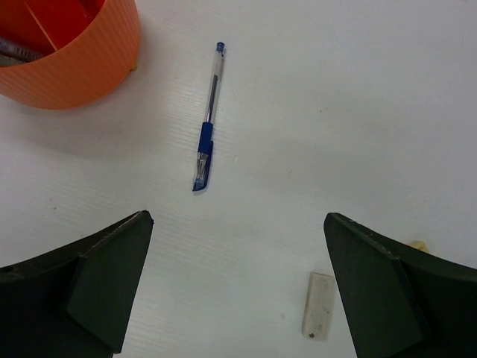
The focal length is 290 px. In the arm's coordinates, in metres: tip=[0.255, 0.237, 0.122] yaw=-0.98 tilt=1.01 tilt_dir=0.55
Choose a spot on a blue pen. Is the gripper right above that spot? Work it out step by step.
Blue pen: at (206, 143)
Spot straight below the gripper: (231, 221)
Error right in the picture ≈ -0.023 m
Error up in the picture ≈ 0.071 m
Picture right, in the arm's axes = (cos(yaw), sin(yaw)) = (cos(-0.98), sin(-0.98)) = (0.557, -0.830)
Picture up, in the arm's axes = (-sin(yaw), cos(yaw)) = (0.830, 0.557)
Move = error right × picture right + error up × picture up = -0.023 × (0.557, -0.830) + 0.071 × (0.830, 0.557) = (0.046, 0.059) m
Goal = tip + move = (0.255, 0.237) + (0.046, 0.059) = (0.301, 0.296) m
Distance to move = √(0.046² + 0.059²) = 0.075 m
Lined up (within 0.02 m)? 0.075 ≥ 0.02, so no
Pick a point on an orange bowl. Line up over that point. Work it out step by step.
Orange bowl: at (82, 72)
Spot straight below the gripper: (231, 221)
Error right in the picture ≈ -0.110 m
Error up in the picture ≈ 0.107 m
Picture right, in the arm's axes = (cos(yaw), sin(yaw)) = (cos(-0.98), sin(-0.98)) = (0.557, -0.830)
Picture up, in the arm's axes = (-sin(yaw), cos(yaw)) = (0.830, 0.557)
Move = error right × picture right + error up × picture up = -0.110 × (0.557, -0.830) + 0.107 × (0.830, 0.557) = (0.028, 0.151) m
Goal = tip + move = (0.255, 0.237) + (0.028, 0.151) = (0.283, 0.388) m
Distance to move = √(0.028² + 0.151²) = 0.154 m
Lined up to begin with (within 0.02 m)? 0.154 ≥ 0.02, so no
